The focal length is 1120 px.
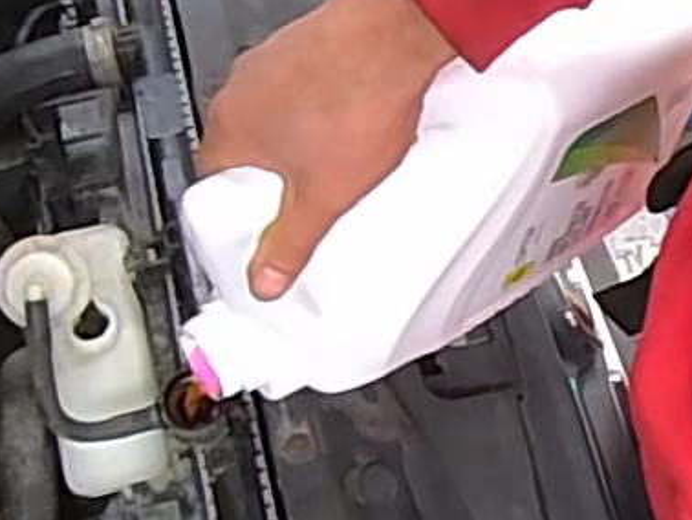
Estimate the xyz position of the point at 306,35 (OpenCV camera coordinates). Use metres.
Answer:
(-0.016, -0.091, 0.451)

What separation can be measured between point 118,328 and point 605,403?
0.366 metres

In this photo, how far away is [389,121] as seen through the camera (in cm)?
44.4

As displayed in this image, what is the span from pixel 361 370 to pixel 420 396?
97mm

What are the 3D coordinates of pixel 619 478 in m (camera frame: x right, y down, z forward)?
(0.194, 0.153, 0.809)

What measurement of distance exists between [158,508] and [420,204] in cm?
28.0

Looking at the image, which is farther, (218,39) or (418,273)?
(218,39)

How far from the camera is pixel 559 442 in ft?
2.396

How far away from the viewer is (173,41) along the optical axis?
76.8cm

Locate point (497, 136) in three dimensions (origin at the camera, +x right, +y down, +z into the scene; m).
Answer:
(0.071, -0.058, 0.520)

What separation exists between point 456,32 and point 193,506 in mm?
335

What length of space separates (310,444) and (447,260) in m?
0.143

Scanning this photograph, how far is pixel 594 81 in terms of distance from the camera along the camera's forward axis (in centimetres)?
52.0

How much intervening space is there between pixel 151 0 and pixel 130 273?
0.206 meters

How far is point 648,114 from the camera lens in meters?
0.577

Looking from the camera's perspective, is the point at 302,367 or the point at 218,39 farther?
the point at 218,39

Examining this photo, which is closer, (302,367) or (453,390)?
(302,367)

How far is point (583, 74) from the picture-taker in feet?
1.697

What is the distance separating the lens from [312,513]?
2.030 feet

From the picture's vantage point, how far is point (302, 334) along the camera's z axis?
0.588m

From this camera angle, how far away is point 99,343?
2.258 feet
